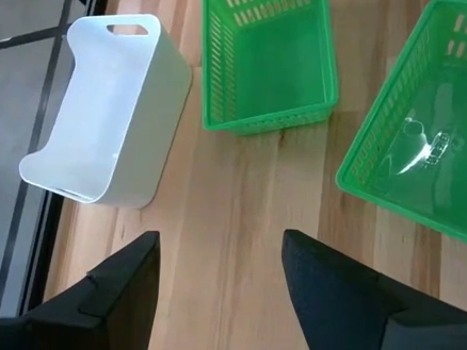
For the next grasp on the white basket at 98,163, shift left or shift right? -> Left, that's it.
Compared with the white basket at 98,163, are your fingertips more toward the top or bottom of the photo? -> The fingertips are closer to the bottom edge than the white basket at 98,163.
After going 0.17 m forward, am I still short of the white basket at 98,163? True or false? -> true
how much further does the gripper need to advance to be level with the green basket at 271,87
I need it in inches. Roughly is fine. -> Estimated 10 in.
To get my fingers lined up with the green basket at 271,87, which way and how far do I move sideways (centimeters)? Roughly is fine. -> My estimate is 7 cm right.
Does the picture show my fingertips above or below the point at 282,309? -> The fingertips appear above the point at 282,309 in the picture.
